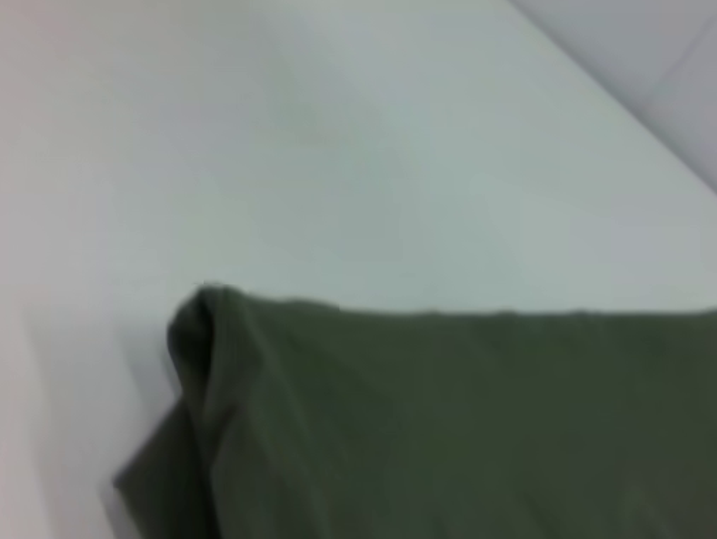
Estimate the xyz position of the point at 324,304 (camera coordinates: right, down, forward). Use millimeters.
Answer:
(-15, 16, 383)

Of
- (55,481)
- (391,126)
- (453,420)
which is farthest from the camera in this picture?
(391,126)

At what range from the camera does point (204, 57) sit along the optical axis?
537 mm

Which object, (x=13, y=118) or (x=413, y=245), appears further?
(x=413, y=245)

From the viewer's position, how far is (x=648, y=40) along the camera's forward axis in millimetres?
1033

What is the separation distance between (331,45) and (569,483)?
0.42m

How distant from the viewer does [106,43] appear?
481 mm

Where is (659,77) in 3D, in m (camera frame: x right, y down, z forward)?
(0.350, -0.224, 1.022)

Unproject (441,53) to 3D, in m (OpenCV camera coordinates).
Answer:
(0.079, -0.206, 0.825)

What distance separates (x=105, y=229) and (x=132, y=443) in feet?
0.36

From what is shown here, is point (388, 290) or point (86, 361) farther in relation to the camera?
point (388, 290)

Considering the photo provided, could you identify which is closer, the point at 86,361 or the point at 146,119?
the point at 86,361

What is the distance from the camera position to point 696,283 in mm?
691

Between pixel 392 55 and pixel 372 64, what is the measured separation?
5.2 cm

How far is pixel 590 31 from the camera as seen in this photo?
3.562ft

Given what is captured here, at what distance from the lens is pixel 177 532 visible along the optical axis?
0.845ft

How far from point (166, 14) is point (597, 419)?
0.36 metres

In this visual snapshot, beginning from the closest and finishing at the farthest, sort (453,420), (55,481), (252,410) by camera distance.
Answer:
(55,481), (252,410), (453,420)

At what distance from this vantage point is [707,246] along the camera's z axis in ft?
2.59

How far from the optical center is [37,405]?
0.27m

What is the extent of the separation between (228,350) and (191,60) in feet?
0.87

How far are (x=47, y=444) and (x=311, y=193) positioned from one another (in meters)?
0.24

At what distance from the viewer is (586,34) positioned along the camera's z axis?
3.578 feet
